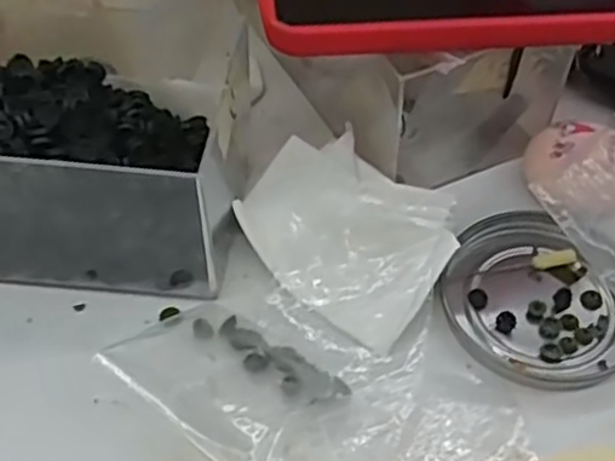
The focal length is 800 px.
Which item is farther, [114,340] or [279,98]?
[279,98]

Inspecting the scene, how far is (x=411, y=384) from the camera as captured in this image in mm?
282

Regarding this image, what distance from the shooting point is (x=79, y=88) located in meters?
0.318

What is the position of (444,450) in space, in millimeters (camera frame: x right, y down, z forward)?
(45, 72, 259)

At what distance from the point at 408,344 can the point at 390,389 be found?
1.9cm

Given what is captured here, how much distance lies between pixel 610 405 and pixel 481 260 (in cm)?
7.6

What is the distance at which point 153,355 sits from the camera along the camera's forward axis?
295mm

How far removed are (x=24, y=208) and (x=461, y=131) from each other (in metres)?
0.176

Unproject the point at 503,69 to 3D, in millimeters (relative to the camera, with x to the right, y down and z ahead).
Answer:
(78, -64, 314)

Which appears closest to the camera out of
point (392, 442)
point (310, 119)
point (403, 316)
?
point (392, 442)

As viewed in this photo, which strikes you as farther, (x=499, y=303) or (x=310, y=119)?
(x=310, y=119)

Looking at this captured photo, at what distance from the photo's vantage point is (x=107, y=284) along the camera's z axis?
12.50 inches

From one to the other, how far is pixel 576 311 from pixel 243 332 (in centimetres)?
12.9

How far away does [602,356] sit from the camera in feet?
0.967

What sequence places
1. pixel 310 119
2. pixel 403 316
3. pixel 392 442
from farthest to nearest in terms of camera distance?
pixel 310 119
pixel 403 316
pixel 392 442

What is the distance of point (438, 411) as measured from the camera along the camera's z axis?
0.882 feet

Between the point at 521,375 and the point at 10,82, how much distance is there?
22.4 centimetres

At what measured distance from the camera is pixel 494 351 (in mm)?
297

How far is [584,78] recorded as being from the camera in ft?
1.287

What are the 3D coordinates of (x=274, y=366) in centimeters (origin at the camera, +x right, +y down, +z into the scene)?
(-1.2, 4.9, 29.0)

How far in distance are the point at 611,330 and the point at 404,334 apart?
0.081m

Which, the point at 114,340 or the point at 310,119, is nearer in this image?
the point at 114,340

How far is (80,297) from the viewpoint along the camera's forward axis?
0.315 metres
